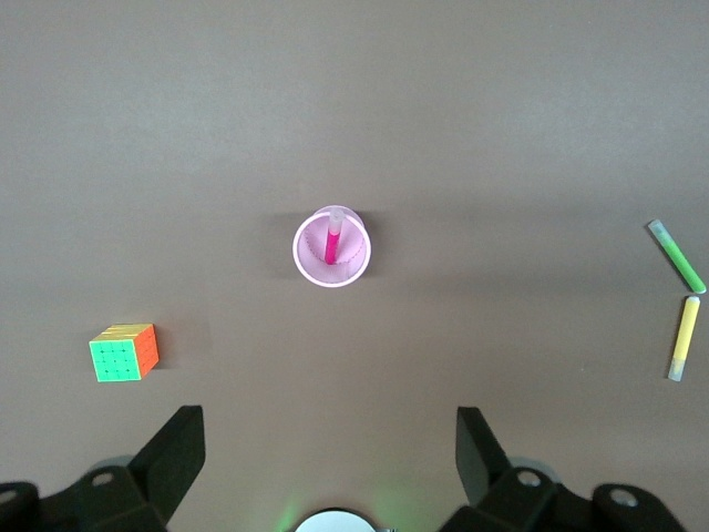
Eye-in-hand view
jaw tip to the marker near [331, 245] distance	39.1 cm
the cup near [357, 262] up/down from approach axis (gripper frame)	3.9 cm up
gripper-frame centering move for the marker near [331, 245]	2.3 cm left, 6.1 cm up
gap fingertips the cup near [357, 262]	39.4 cm
